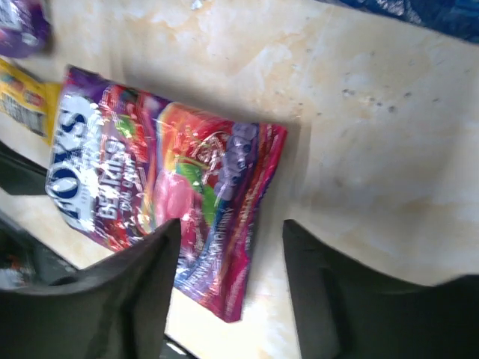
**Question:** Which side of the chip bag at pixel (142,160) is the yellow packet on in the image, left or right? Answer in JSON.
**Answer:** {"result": "left"}

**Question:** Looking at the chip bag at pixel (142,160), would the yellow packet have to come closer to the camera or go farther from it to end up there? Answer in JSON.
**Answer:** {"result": "closer"}

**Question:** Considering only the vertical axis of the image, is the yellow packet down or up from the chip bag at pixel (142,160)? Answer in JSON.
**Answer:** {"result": "up"}

